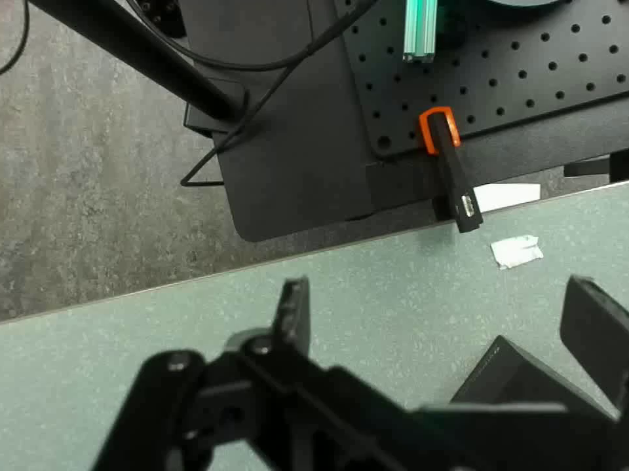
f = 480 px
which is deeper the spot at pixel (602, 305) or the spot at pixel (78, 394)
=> the spot at pixel (78, 394)
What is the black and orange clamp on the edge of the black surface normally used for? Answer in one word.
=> Holding
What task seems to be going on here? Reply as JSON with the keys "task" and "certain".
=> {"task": "unclear; the gripper is over a pale green surface beside a black platform", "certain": false}
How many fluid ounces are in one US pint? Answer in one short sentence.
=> One US pint is 16 US fluid ounces.
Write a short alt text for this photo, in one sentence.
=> A view past a black gripper of a speckled pale green surface next to a black platform with a perforated panel.
